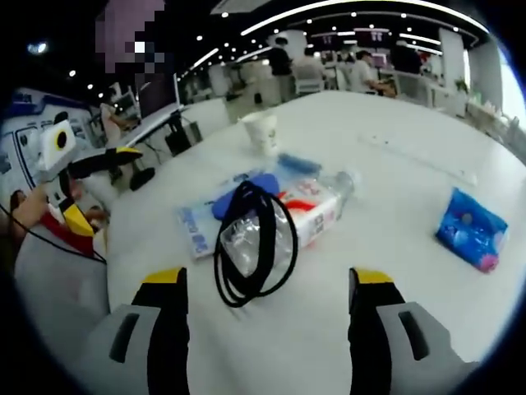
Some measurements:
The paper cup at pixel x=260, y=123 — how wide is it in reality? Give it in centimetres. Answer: It's about 5.6 cm across.
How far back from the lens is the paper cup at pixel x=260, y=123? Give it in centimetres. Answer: The depth is 31.2 cm.
